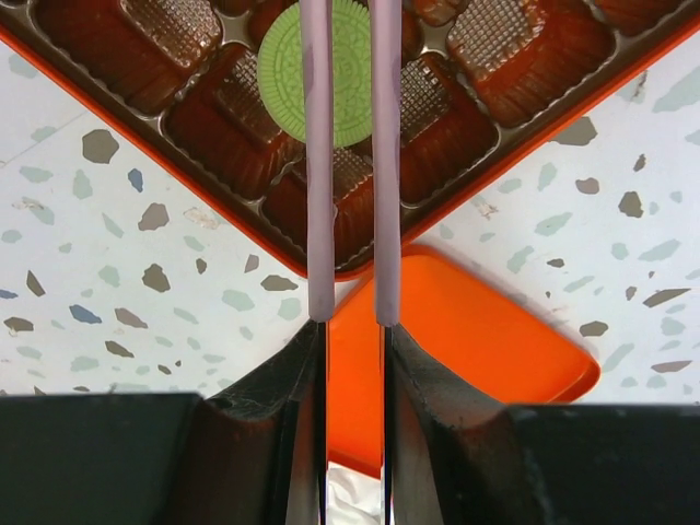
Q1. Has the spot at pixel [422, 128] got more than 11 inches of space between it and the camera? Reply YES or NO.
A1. NO

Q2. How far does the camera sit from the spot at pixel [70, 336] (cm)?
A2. 26.7 centimeters, roughly.

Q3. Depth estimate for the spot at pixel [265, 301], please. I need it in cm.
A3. 25.6 centimeters, roughly.

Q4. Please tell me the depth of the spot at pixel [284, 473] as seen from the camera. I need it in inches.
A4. The camera is 2.8 inches from the spot at pixel [284, 473].

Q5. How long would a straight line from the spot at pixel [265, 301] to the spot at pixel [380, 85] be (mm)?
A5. I'd say 178 millimeters.

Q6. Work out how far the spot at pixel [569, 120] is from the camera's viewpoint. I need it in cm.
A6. Depth: 13.9 centimeters.

